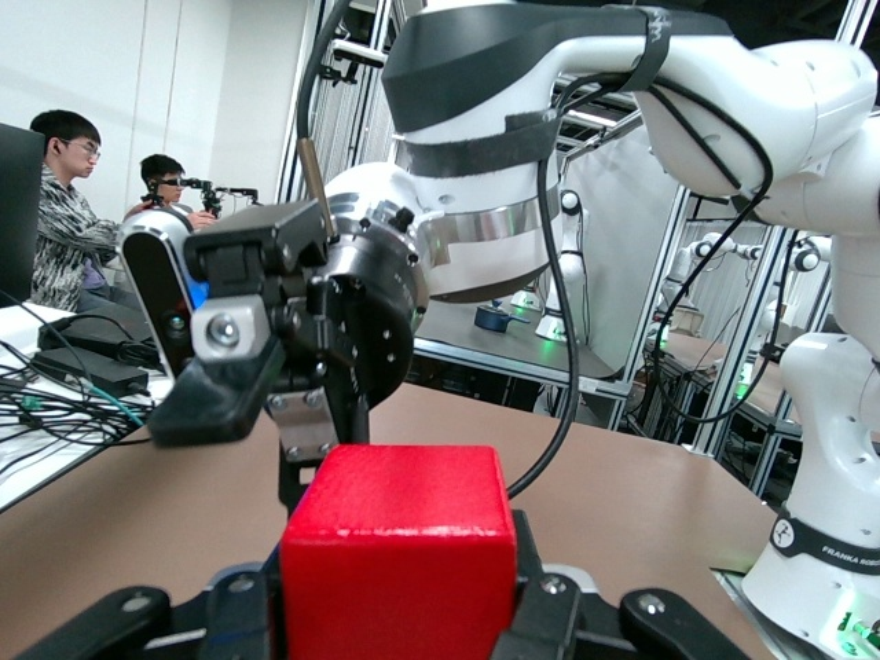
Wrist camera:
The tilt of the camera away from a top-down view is 80°.
